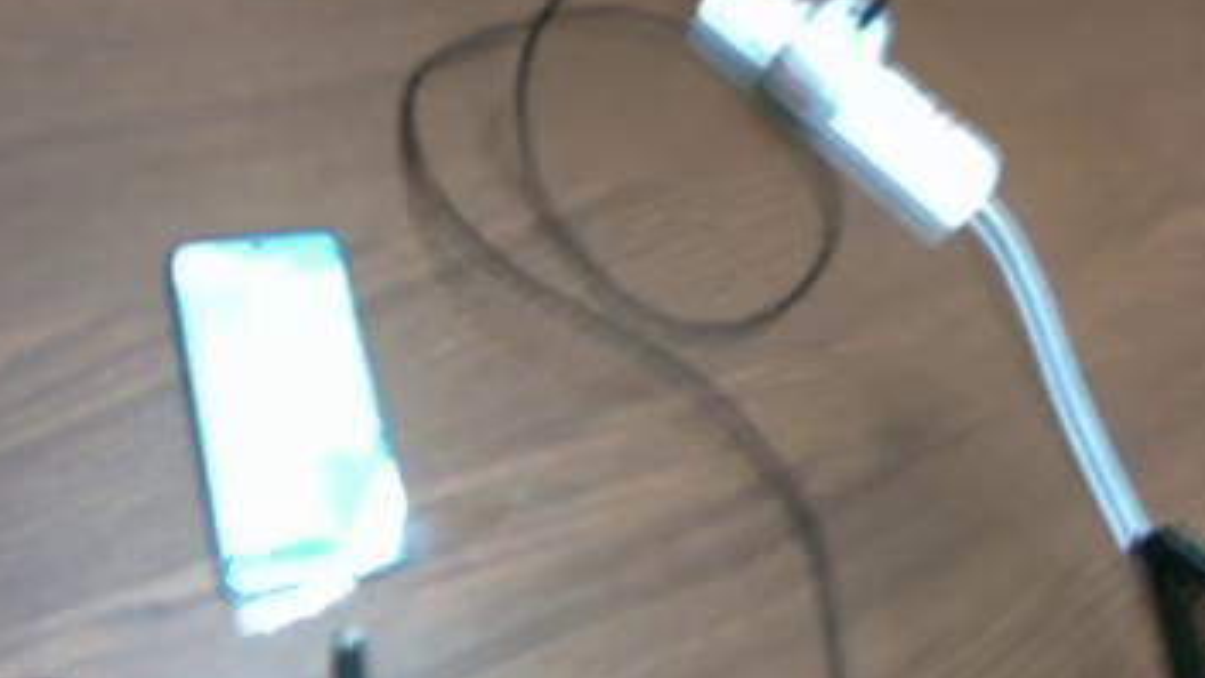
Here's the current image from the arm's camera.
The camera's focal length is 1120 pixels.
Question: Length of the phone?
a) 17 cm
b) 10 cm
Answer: a)

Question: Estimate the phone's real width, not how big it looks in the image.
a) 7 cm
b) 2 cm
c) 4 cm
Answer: a)

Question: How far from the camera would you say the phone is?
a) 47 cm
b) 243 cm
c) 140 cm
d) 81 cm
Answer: a)

